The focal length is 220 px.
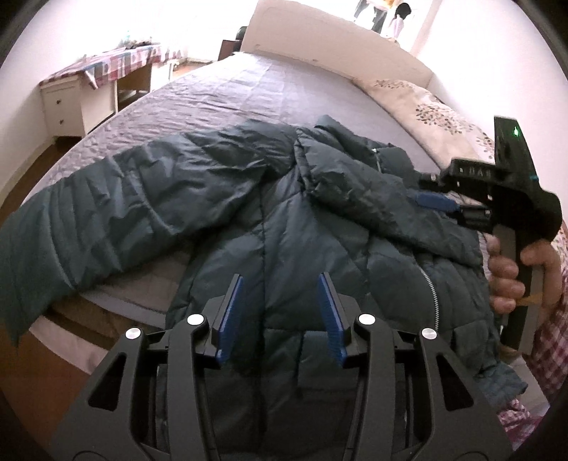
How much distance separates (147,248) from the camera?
0.149 metres

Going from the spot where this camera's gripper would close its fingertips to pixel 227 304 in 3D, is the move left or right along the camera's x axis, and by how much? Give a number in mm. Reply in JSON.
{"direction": "left", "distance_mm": 23}

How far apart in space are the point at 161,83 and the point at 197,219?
211.6 cm

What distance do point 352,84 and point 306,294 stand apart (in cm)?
186.7

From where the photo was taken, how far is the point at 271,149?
0.278m

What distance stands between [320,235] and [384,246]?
0.287 ft

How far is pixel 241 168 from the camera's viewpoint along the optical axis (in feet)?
0.715

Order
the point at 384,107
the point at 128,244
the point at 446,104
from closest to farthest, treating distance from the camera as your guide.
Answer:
1. the point at 128,244
2. the point at 384,107
3. the point at 446,104

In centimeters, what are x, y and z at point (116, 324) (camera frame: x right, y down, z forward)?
(-13.4, 8.0, 12.5)

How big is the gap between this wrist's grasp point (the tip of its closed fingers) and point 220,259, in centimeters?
5.3

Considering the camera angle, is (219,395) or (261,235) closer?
(219,395)

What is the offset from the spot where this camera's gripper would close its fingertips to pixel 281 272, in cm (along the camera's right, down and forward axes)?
(0.0, 0.0, 3.5)

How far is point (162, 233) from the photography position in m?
0.153

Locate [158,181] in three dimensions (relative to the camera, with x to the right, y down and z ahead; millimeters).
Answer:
(-117, -44, 181)

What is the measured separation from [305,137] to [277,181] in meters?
0.142

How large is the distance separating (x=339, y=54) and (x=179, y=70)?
2209 mm

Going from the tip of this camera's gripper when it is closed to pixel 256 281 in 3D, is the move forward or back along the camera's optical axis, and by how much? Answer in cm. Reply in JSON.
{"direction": "forward", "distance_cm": 2.4}

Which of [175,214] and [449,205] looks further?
[449,205]

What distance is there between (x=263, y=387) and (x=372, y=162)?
39.4 centimetres

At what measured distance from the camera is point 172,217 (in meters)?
0.161

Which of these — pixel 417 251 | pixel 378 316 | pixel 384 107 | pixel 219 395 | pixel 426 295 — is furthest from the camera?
pixel 384 107

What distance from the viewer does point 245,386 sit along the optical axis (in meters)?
0.115

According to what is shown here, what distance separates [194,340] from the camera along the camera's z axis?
66 millimetres

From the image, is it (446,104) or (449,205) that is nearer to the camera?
(449,205)

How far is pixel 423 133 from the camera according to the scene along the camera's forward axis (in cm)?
80.3

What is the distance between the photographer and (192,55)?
8.224ft

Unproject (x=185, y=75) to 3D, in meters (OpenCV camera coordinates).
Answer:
(-0.339, -0.538, 0.573)
